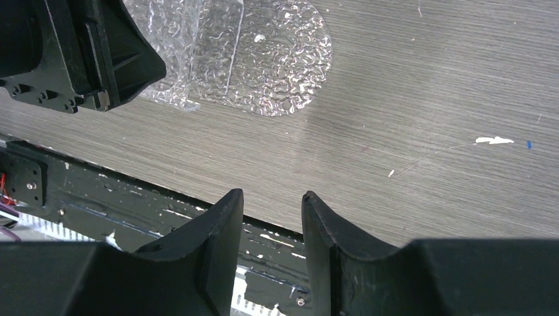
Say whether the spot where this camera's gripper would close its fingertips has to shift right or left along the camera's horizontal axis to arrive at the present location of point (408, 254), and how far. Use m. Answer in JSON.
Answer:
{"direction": "right", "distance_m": 0.020}

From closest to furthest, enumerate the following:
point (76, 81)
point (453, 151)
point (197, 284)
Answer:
point (197, 284), point (76, 81), point (453, 151)

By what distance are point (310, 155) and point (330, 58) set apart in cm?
9.7

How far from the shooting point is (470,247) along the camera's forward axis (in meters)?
0.033

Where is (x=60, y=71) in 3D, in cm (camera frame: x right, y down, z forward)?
(-11.0, -4.6, 14.3)

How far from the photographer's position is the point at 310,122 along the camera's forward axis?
0.287 meters

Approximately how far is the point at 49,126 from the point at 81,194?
99mm

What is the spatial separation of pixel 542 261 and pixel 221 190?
317mm

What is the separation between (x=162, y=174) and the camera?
34.7 cm

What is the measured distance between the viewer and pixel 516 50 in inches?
9.08

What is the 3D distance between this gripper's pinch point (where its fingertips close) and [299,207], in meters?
0.171

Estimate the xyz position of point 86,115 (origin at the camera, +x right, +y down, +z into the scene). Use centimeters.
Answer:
(-23.6, -5.7, 35.2)

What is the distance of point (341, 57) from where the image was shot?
26.4 centimetres

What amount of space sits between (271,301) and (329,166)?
0.189 m

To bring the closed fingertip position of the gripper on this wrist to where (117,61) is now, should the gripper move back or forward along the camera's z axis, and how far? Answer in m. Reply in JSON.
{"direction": "forward", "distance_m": 0.032}

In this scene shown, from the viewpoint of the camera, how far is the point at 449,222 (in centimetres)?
28.0

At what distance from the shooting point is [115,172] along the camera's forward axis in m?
0.367

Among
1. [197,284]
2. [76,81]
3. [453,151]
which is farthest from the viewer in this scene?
[453,151]

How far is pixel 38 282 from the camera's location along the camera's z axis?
1.21 inches

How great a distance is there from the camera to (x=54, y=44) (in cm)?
13.6

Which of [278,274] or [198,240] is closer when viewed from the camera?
[198,240]

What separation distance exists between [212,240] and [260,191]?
24.0cm

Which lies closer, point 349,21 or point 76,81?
point 76,81

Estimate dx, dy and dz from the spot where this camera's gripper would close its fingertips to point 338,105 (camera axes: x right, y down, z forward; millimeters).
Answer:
(63, -72, 127)

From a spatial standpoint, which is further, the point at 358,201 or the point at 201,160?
the point at 201,160

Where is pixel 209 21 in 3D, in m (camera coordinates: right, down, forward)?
(-0.066, -0.141, 0.284)

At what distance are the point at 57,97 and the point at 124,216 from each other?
0.263m
